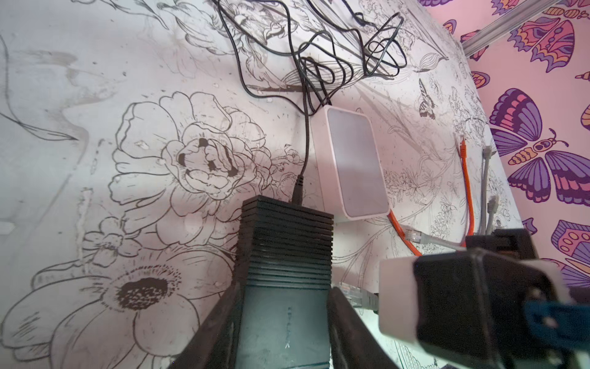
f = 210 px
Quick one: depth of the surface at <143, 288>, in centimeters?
11.4

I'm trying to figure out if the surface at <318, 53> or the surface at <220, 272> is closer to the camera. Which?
surface at <220, 272>

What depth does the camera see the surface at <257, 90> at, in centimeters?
18.7

